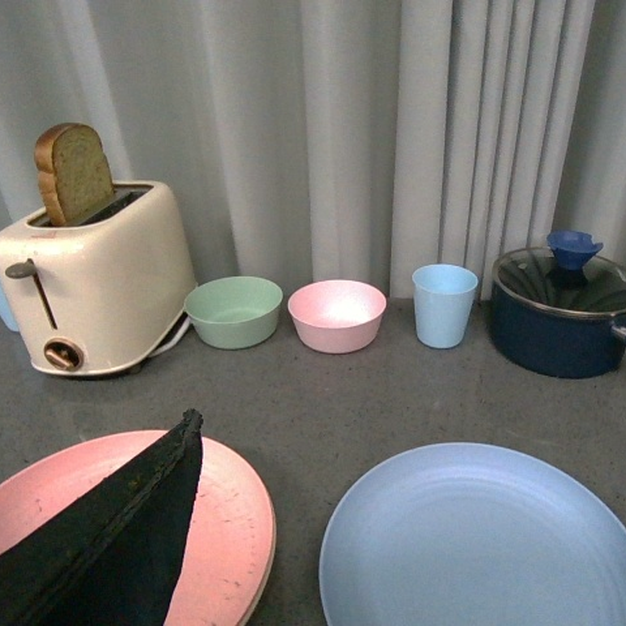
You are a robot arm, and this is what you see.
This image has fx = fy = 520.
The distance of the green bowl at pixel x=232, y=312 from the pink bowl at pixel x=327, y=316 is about thirteen centimetres.
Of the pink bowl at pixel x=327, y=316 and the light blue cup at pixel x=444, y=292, the light blue cup is taller.
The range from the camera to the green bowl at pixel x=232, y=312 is sixty-eight centimetres.
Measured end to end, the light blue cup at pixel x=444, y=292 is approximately eleven centimetres.
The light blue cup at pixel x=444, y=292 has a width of six centimetres.
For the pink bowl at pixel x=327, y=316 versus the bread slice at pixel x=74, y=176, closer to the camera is the bread slice.
